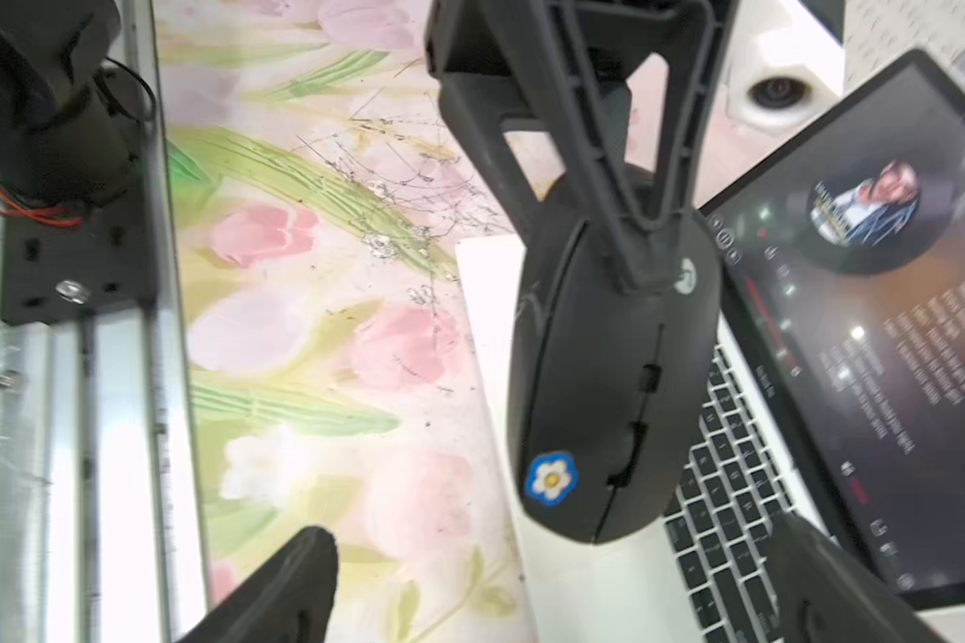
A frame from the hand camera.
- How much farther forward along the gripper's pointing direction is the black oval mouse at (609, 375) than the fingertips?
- 30 millimetres ahead.
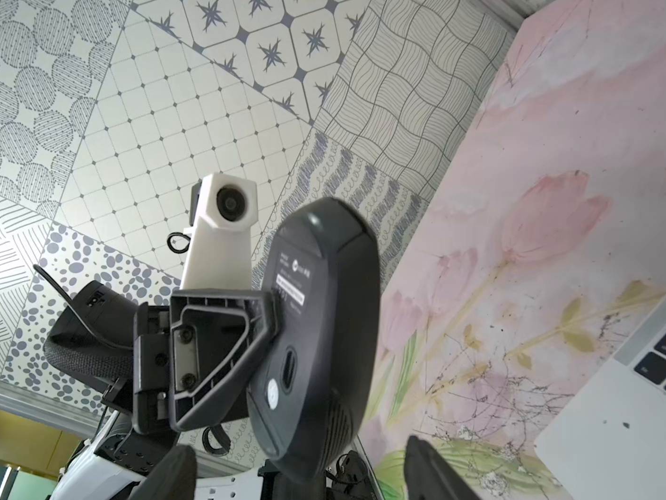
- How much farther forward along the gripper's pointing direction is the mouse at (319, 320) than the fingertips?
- 19 millimetres ahead.
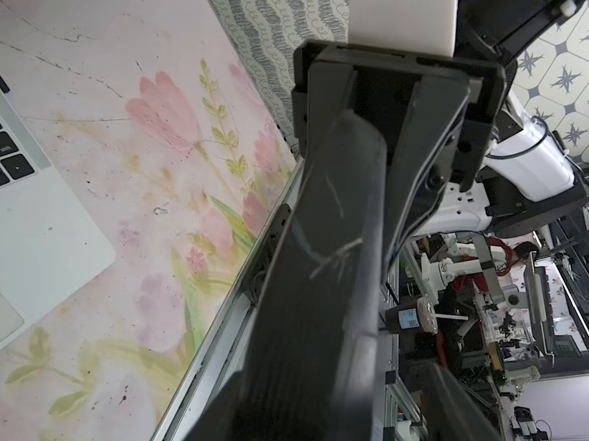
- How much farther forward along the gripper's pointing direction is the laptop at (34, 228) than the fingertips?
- 169 millimetres ahead.
